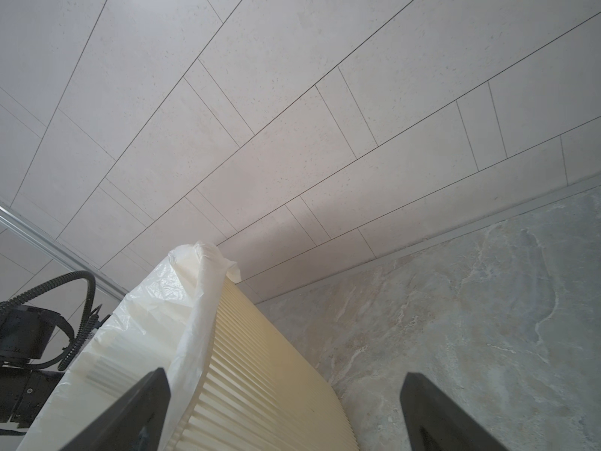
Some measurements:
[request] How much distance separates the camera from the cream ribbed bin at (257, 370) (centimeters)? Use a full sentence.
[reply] In this image, the depth of the cream ribbed bin at (257, 370) is roughly 22.4 cm.
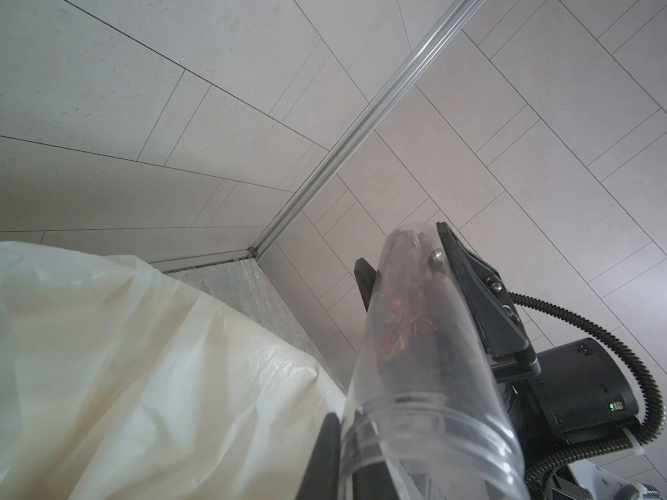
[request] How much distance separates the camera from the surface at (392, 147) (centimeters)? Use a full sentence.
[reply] In this image, the depth of the surface at (392, 147) is roughly 65.3 cm.
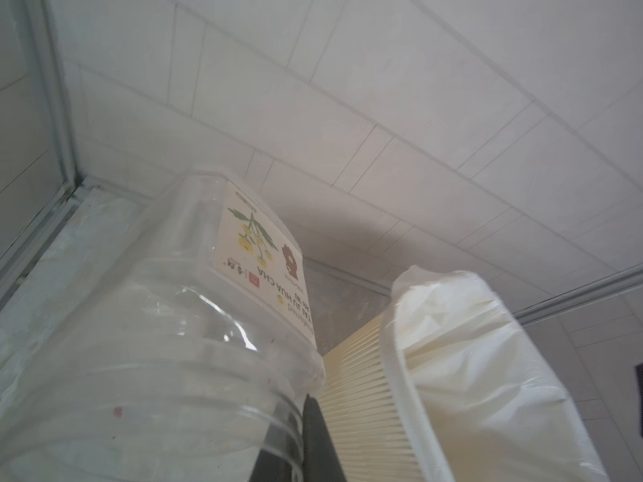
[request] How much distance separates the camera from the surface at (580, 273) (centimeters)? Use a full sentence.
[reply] In this image, the depth of the surface at (580, 273) is roughly 72.9 cm.
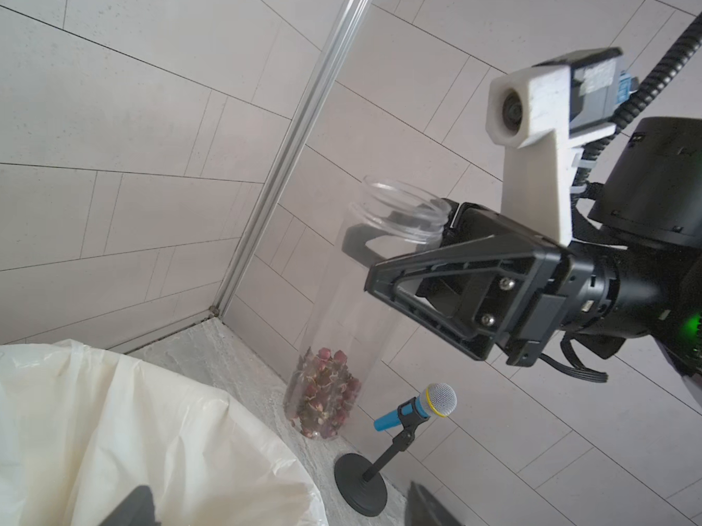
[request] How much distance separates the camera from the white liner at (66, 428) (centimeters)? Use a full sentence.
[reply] In this image, the depth of the white liner at (66, 428) is roughly 22.6 cm.
